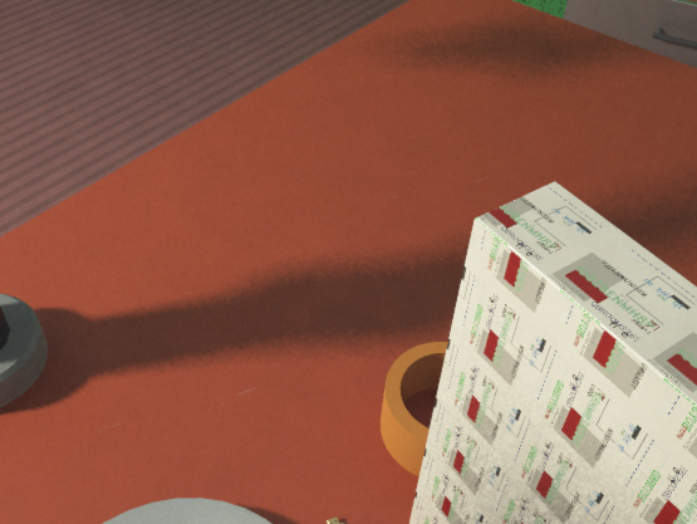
farther item, the spot at pixel 461,469 vs the spot at pixel 615,53 ... spot at pixel 615,53
farther item, the spot at pixel 661,454 vs the spot at pixel 192,445 ... spot at pixel 192,445
farther item, the spot at pixel 107,243 vs the spot at pixel 464,514 ... spot at pixel 107,243
depth of the spot at pixel 569,332 (centimetres) ... 32.5
real distance the spot at pixel 464,514 to the spot at pixel 192,445 (centimetres) ... 22.7
the spot at pixel 569,332 / the spot at pixel 461,469 distance (centimetres) ... 16.2
